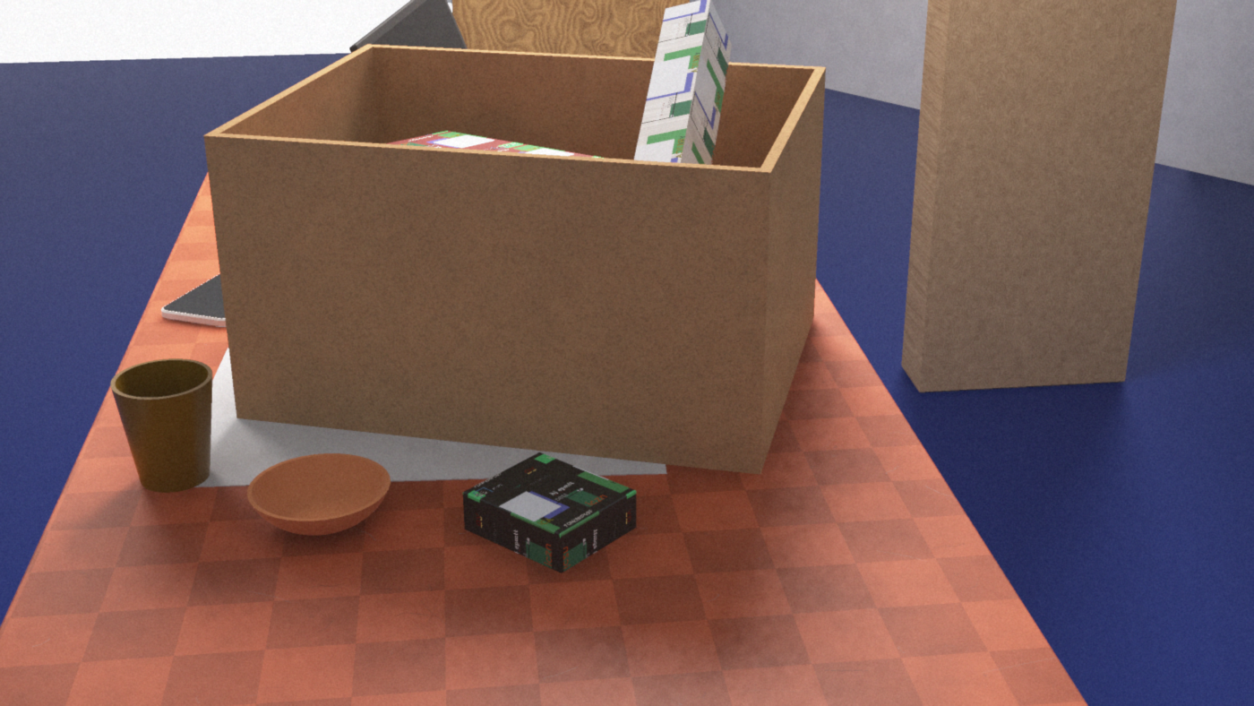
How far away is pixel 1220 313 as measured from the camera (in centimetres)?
334.6

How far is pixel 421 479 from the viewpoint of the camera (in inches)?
42.58

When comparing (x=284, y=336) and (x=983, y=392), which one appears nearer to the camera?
(x=284, y=336)

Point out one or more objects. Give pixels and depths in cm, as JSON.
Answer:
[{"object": "bowl", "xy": [319, 493], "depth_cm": 105.5}]

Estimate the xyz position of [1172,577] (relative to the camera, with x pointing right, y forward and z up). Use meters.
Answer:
(0.835, 2.369, -0.343)

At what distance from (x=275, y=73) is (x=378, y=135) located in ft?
13.865

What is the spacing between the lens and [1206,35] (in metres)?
4.162

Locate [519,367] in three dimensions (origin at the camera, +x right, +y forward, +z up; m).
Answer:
(-0.076, 1.098, -0.010)

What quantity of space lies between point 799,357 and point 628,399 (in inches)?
9.05

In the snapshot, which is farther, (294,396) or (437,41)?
(437,41)

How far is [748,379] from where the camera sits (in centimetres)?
106.0

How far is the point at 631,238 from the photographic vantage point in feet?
3.409

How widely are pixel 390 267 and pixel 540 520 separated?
233 mm

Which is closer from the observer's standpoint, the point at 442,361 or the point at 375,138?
the point at 442,361

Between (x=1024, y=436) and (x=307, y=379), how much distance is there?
6.311 feet

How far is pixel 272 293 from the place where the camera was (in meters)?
1.122

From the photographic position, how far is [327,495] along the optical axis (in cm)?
105.5

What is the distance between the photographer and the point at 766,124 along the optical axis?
1.288 meters
